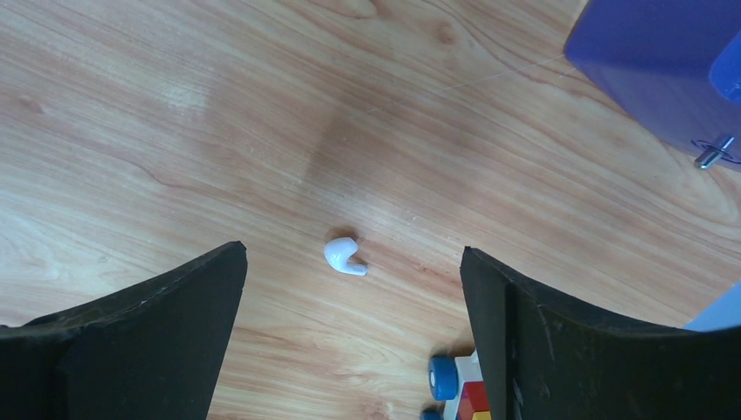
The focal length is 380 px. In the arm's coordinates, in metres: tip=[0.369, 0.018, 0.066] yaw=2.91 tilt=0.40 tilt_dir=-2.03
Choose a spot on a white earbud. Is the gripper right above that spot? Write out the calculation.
White earbud: at (341, 247)
Going straight down, the gripper lands at: (346, 195)
Error right in the picture ≈ -0.004 m
Error up in the picture ≈ -0.026 m
Picture right, in the arm's axes = (cos(yaw), sin(yaw)) = (cos(2.91), sin(2.91)) = (-0.973, 0.230)
Picture up, in the arm's axes = (-sin(yaw), cos(yaw)) = (-0.230, -0.973)
Move = error right × picture right + error up × picture up = -0.004 × (-0.973, 0.230) + (-0.026) × (-0.230, -0.973) = (0.010, 0.024) m
Target = tip + move = (0.369, 0.018) + (0.010, 0.024) = (0.379, 0.042) m
Length of the move = √(0.010² + 0.024²) = 0.026 m
Lined up (within 0.02 m)? 0.026 ≥ 0.02, so no
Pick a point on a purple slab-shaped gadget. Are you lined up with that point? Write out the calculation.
Purple slab-shaped gadget: at (654, 48)
Going straight down, the gripper lands at: (346, 195)
Error right in the picture ≈ 0.106 m
Error up in the picture ≈ 0.073 m
Picture right, in the arm's axes = (cos(yaw), sin(yaw)) = (cos(2.91), sin(2.91)) = (-0.973, 0.230)
Picture up, in the arm's axes = (-sin(yaw), cos(yaw)) = (-0.230, -0.973)
Move = error right × picture right + error up × picture up = 0.106 × (-0.973, 0.230) + 0.073 × (-0.230, -0.973) = (-0.120, -0.047) m
Target = tip + move = (0.369, 0.018) + (-0.120, -0.047) = (0.249, -0.029) m
Length of the move = √((-0.120)² + (-0.047)²) = 0.129 m
Lined up (within 0.02 m)? 0.129 ≥ 0.02, so no
